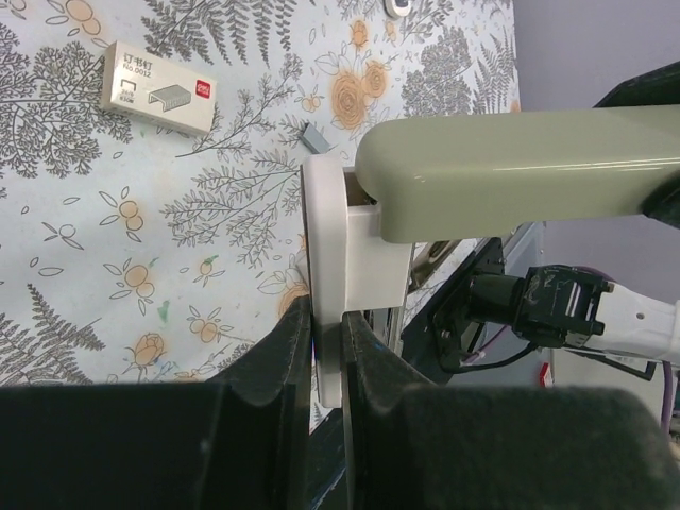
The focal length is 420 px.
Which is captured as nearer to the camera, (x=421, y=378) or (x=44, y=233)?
(x=421, y=378)

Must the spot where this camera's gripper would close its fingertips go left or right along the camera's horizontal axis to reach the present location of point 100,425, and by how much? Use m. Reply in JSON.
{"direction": "left", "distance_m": 0.016}

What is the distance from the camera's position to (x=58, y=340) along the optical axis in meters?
0.205

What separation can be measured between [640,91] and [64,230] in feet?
0.765

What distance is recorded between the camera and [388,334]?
13.5 cm

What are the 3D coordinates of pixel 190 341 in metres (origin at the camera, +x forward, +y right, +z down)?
(0.258, -0.088, 0.051)

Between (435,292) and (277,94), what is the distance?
0.293 meters

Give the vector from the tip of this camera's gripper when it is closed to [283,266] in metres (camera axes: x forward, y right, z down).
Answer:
(0.157, -0.034, -0.013)

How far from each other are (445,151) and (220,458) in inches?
3.06

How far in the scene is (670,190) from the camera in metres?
0.096

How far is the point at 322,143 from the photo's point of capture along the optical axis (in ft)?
1.041

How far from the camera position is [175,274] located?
9.68 inches

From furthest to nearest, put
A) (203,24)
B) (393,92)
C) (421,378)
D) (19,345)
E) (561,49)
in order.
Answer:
(561,49) → (393,92) → (203,24) → (19,345) → (421,378)

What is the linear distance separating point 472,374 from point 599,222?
0.342 m

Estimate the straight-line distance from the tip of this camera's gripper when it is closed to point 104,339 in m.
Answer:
0.142

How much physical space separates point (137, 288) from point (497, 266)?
0.502m

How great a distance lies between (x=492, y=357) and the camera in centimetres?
63.1

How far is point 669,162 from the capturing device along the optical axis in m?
0.092

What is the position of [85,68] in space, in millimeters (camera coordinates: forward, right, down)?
(199, -119, -92)

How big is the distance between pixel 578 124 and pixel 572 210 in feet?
0.067

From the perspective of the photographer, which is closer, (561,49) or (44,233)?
(44,233)

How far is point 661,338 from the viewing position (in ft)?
1.301

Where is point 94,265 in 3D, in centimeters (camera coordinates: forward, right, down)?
(21.2, -12.2, 0.3)

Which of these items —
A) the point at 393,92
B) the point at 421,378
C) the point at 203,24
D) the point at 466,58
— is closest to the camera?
the point at 421,378

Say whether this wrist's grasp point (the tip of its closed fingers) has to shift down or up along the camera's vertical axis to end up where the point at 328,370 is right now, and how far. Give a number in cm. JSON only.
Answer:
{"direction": "down", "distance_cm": 1.8}

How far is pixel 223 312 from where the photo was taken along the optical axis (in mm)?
274

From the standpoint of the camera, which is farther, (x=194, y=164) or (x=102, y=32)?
(x=194, y=164)
